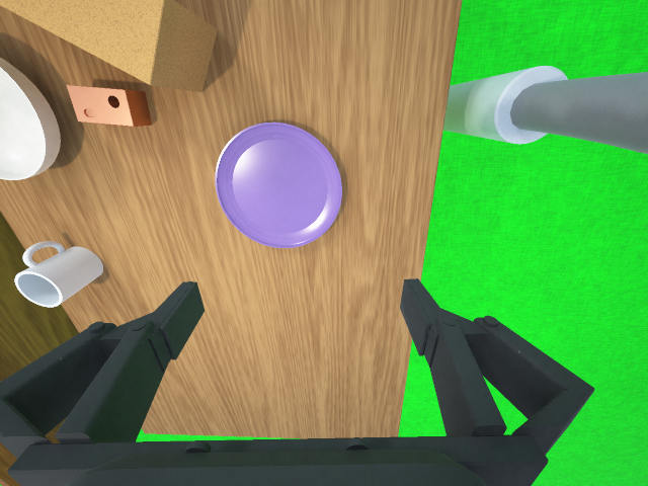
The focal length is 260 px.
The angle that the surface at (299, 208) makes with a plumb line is 90°.
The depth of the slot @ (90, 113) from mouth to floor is 0.3cm.
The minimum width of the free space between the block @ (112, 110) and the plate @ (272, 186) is 10.8cm.
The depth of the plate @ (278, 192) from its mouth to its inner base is 1.1cm.
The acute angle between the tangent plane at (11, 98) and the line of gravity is 90°.
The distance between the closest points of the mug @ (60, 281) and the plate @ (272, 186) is 29.0cm.
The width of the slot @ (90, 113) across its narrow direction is 1.0cm.
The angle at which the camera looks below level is 63°.
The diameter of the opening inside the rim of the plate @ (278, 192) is 19.5cm.
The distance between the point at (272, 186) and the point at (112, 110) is 22.7cm.
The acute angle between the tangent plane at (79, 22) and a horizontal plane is 0°.
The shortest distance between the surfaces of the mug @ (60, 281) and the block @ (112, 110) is 23.7cm.
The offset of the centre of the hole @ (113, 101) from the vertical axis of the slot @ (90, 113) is 3.9cm.
